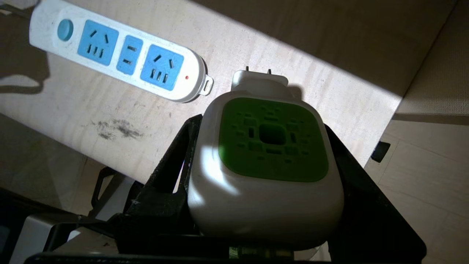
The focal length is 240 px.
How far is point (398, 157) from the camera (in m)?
0.899
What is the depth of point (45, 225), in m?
0.433
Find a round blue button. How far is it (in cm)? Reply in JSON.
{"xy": [65, 29], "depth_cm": 22.0}
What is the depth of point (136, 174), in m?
0.260
